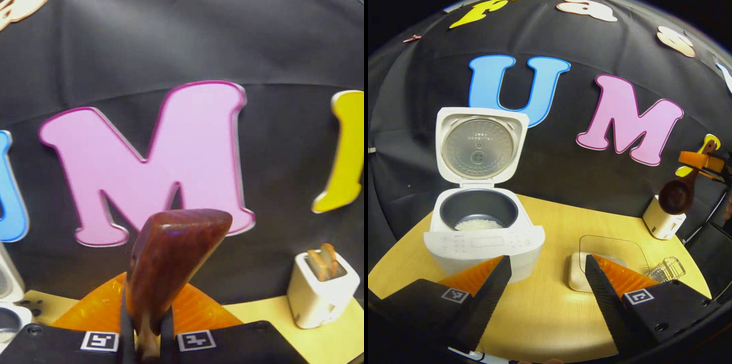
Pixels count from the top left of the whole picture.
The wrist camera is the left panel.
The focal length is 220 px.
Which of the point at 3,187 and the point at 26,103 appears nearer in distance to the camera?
the point at 26,103

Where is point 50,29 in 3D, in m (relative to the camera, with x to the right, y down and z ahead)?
(-0.237, -0.350, 0.268)

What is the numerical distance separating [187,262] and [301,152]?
1.272ft

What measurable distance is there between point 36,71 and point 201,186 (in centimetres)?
40.8

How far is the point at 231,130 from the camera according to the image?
35.5cm

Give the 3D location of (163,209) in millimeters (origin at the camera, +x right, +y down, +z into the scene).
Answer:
(-34, 58, 401)

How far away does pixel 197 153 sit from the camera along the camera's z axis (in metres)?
0.366

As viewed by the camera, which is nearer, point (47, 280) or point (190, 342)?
point (190, 342)

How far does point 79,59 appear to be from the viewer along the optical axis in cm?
30.1

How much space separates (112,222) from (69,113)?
25.3cm

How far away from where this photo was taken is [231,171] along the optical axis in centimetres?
38.0

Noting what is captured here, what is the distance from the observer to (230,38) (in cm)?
29.8

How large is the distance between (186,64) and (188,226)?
340 millimetres

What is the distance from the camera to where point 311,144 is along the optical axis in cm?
36.5

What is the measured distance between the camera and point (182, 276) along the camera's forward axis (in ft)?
0.254

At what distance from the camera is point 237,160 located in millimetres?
374

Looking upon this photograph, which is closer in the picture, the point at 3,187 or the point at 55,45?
the point at 55,45
